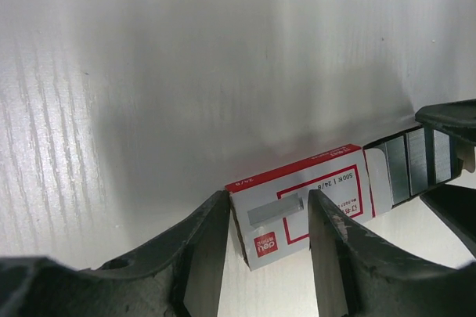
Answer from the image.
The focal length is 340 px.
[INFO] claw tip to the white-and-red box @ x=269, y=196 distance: 0.002 m
